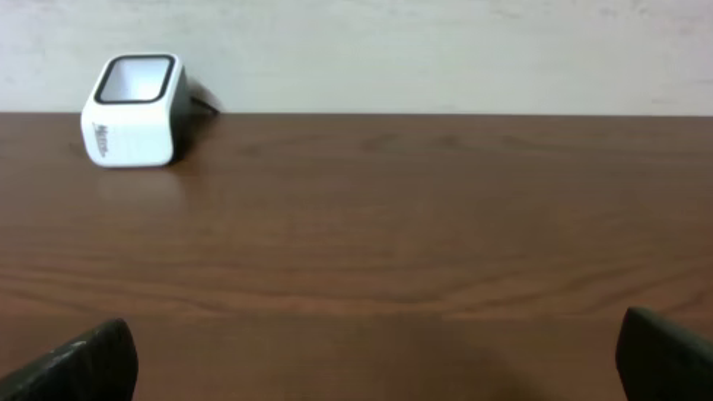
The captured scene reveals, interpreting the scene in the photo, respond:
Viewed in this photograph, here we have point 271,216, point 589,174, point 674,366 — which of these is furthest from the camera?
point 589,174

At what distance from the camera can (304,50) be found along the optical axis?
56.1 centimetres

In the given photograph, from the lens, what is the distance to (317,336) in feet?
0.999

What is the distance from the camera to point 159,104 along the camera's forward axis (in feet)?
1.541

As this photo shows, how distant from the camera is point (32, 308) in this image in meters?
0.330

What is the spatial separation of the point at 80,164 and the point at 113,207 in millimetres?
109

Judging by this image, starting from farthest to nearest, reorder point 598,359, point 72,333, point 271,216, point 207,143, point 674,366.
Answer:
point 207,143 > point 271,216 > point 72,333 > point 598,359 > point 674,366

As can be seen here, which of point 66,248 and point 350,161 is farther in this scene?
point 350,161

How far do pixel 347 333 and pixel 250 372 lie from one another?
6.4cm

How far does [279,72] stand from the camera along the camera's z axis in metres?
0.577

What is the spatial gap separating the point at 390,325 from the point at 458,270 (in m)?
0.076

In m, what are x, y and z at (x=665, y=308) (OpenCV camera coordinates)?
(0.210, 0.073, 0.316)

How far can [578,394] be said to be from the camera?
26.5cm

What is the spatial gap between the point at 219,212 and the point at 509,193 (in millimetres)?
266

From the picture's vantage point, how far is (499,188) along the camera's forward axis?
0.447m

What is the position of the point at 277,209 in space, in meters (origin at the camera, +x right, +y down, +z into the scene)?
(-0.070, 0.008, 0.425)

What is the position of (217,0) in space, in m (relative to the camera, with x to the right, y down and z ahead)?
(-0.157, -0.228, 0.534)

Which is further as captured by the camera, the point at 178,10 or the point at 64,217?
the point at 178,10

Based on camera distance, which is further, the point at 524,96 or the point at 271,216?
the point at 524,96

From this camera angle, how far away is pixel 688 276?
342 millimetres

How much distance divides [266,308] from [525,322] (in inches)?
6.80

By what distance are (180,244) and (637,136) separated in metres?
0.504

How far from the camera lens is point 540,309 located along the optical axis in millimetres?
318
